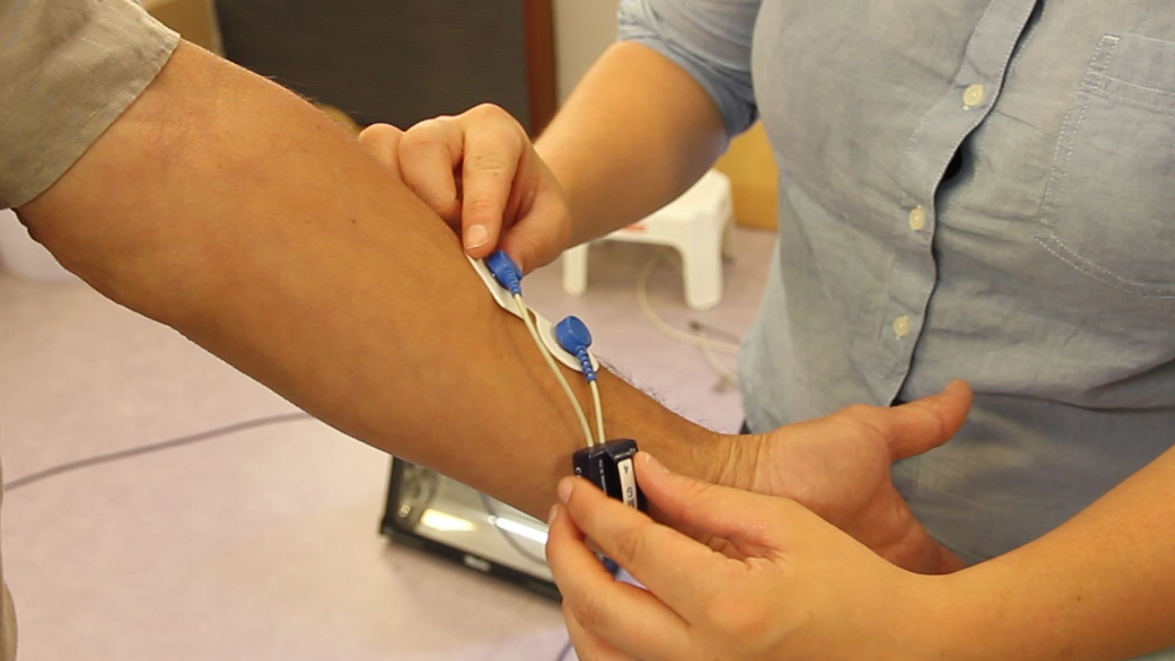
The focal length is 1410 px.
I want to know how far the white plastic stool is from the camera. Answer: 2.20 metres.
